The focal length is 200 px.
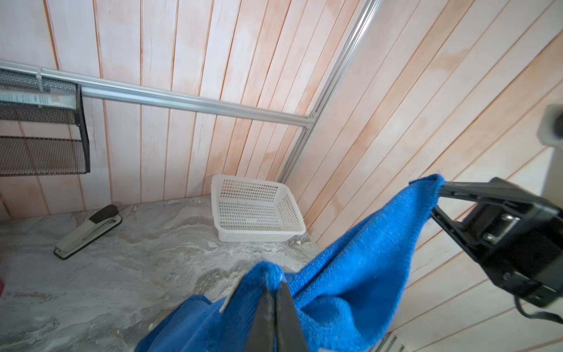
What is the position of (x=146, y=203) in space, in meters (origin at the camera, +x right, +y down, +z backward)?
(-0.453, 0.073, -0.691)

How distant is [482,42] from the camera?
497mm

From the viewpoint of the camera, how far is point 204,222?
2.379 ft

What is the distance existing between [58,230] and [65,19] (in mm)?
478

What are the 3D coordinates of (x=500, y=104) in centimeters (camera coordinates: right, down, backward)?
(55.1, -17.4, -48.2)

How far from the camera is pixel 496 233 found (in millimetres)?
172

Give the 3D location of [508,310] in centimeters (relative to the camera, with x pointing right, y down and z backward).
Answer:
(59.3, 30.7, -49.9)

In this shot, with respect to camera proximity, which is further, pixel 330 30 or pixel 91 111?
pixel 330 30

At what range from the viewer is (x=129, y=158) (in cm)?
58.3

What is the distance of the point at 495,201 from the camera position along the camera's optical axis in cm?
17.1

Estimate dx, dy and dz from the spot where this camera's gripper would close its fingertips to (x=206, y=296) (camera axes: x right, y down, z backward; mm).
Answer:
(-195, 254, -463)

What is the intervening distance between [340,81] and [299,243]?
2.102ft

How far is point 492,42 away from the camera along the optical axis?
1.593 ft

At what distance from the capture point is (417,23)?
0.591 metres

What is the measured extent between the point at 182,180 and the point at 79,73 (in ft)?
1.261

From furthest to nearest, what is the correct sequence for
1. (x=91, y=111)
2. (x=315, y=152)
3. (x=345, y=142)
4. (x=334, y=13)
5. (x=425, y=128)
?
(x=315, y=152), (x=345, y=142), (x=334, y=13), (x=425, y=128), (x=91, y=111)

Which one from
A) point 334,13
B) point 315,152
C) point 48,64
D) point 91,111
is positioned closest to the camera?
point 48,64

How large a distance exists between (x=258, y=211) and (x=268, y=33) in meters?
0.610

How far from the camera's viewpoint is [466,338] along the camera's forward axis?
0.565 m

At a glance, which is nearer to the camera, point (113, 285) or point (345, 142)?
point (113, 285)

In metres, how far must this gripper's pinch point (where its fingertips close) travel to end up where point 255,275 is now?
0.014

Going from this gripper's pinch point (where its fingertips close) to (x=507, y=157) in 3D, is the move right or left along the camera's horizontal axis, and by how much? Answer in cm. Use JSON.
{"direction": "right", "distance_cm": 56.7}

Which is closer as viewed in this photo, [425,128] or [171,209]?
[425,128]

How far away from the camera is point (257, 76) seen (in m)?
0.646

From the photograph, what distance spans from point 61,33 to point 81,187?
360 millimetres

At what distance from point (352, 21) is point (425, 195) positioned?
0.741m

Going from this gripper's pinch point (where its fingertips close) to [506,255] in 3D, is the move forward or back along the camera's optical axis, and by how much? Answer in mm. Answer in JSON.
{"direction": "forward", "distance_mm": 74}
